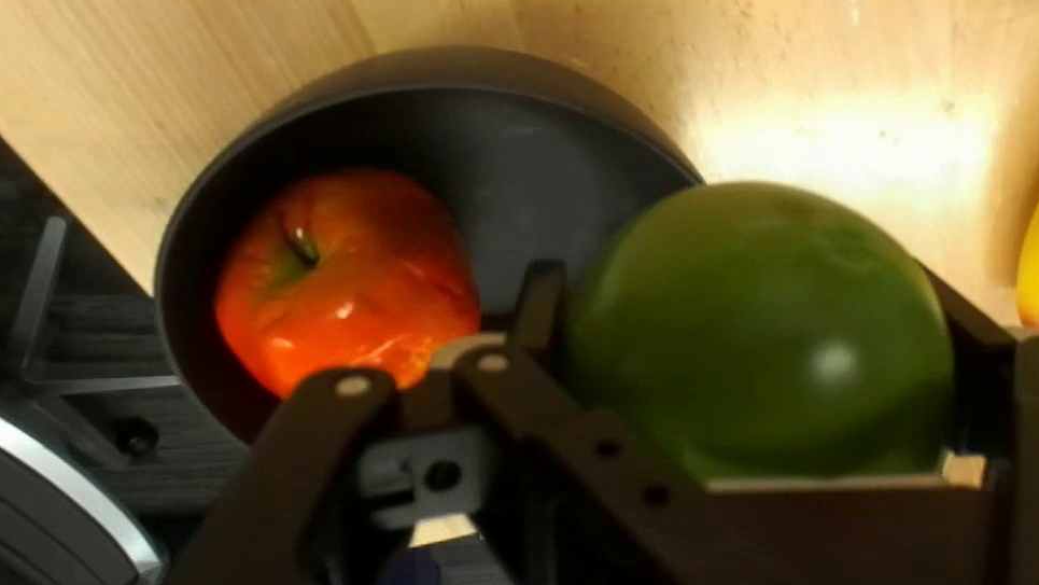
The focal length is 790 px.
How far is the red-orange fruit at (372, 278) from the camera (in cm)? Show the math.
Actual span ≈ 7.3 cm
Opposite edges: (213, 295), (469, 268)
Span in pixels = √((469 - 213)² + (295 - 268)²) = 257 px
Distance = focal length × actual span / span in pixels = 790 × 7.3 / 257 = 22.4 cm
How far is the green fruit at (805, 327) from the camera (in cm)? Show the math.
Actual span ≈ 6.3 cm
Opposite edges: (565, 338), (945, 322)
Span in pixels = √((945 - 565)² + (338 - 322)²) = 380 px
Distance = focal length × actual span / span in pixels = 790 × 6.3 / 380 = 13.1 cm
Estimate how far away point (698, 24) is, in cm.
24.2
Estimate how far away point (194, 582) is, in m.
0.077
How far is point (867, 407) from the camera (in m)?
0.121
